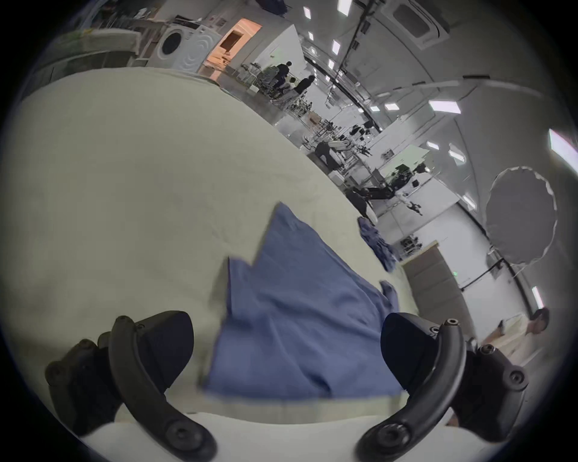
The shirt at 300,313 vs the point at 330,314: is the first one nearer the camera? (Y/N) Y.
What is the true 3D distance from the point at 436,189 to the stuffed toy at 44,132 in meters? No stuffed toy in this image.
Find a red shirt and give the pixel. Red shirt not visible.
